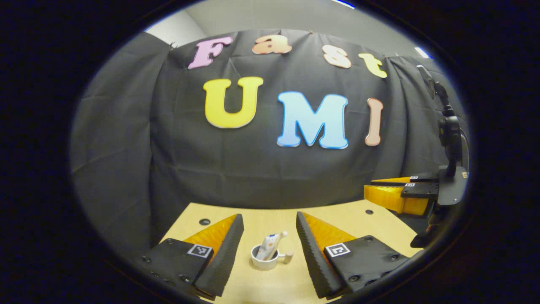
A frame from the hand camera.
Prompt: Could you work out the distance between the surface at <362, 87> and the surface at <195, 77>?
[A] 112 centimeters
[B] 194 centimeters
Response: [A] 112 centimeters

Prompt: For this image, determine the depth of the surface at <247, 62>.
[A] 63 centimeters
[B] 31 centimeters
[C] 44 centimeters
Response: [A] 63 centimeters

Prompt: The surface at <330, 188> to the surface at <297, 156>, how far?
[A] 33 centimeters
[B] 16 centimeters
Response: [A] 33 centimeters

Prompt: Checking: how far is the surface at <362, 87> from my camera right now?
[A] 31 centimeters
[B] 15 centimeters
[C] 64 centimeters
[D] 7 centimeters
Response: [C] 64 centimeters

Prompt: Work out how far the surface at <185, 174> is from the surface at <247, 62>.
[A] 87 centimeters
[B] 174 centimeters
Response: [A] 87 centimeters

